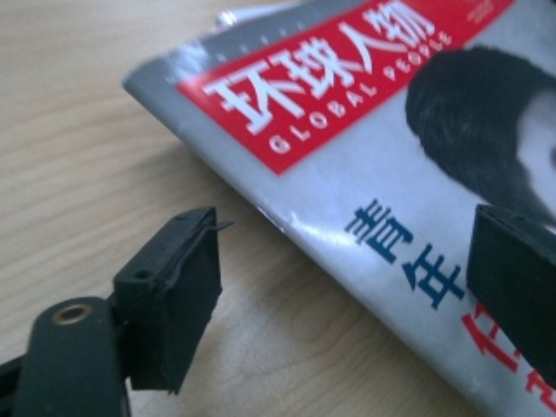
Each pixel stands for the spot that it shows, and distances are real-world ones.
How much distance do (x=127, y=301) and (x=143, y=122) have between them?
4.71 inches

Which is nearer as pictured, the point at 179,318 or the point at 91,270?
the point at 179,318

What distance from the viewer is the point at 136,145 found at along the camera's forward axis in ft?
0.524

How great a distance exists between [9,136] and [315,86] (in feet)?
0.395

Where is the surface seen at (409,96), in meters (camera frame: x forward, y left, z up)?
(0.142, -0.051, 0.043)

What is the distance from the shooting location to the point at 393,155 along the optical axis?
0.114 meters

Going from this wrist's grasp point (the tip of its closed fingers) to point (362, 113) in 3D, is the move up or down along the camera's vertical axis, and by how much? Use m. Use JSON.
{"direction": "up", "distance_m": 0.039}

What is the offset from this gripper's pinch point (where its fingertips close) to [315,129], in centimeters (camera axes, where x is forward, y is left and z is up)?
(0.1, 0.7, 3.1)

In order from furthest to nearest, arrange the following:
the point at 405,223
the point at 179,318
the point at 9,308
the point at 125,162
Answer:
the point at 125,162, the point at 9,308, the point at 405,223, the point at 179,318

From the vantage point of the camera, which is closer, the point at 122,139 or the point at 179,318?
the point at 179,318

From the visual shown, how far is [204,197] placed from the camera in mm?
150

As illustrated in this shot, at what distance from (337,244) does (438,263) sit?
0.028 metres

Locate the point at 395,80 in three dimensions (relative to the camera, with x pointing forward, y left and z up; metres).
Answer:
(0.147, -0.047, 0.051)

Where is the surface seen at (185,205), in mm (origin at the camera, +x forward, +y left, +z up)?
(147, 35, 1)

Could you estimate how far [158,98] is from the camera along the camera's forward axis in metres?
0.106

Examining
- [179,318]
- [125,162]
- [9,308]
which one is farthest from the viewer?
[125,162]

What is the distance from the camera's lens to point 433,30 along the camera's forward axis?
17.7 cm

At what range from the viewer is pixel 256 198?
0.309 ft

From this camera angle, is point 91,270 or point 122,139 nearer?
point 91,270

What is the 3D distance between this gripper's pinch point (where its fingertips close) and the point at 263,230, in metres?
0.040

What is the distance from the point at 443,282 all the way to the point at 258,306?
62mm

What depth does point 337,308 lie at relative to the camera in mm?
132

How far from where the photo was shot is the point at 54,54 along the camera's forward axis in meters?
0.183

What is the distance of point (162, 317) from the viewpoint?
2.56 inches

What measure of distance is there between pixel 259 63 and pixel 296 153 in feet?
0.152

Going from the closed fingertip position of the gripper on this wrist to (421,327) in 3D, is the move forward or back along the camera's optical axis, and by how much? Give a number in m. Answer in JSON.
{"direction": "back", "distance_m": 0.025}

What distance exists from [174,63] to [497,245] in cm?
10.3
